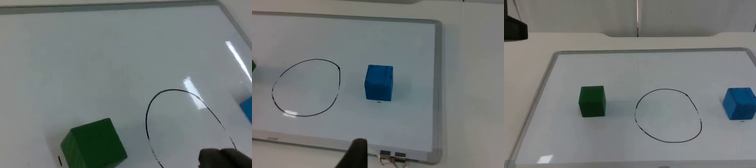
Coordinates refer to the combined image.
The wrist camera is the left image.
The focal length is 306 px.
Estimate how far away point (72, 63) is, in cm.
43.8
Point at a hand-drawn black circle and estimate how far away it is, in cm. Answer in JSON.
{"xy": [187, 136], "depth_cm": 43.7}
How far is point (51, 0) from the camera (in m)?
0.500
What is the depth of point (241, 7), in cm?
70.7
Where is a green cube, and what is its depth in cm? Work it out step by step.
Position in the image: (92, 150)
Endpoints: (65, 160), (118, 137)
Apparent size = sqrt((118 - 65)**2 + (160 - 137)**2) = 58 px
Actual size ~ 6.6 cm
Depth = focal length * actual size / apparent size = 306 * 6.6 / 58 = 34.8 cm
